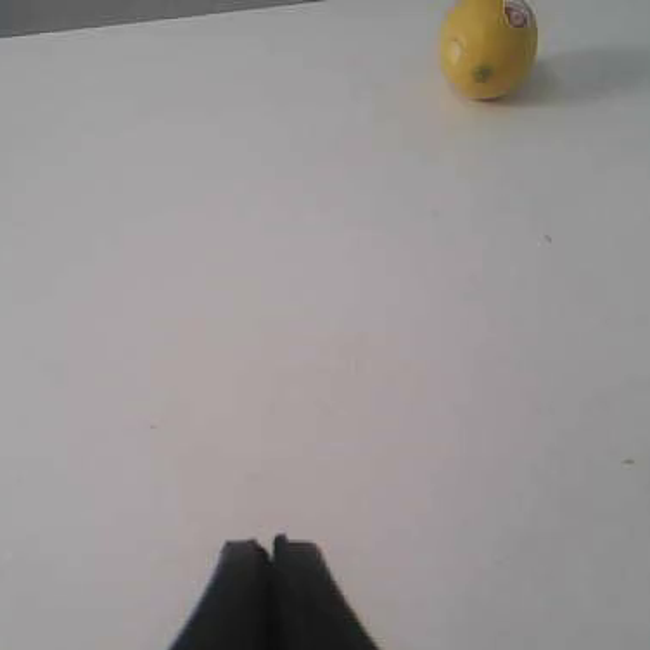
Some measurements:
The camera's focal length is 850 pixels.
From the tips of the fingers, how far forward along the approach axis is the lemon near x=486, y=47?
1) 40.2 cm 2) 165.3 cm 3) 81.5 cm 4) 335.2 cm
1)
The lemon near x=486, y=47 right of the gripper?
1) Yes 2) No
1)
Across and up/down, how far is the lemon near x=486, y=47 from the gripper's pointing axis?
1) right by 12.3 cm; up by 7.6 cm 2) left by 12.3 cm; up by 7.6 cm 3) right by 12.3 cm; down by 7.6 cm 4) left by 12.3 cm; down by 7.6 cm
1)
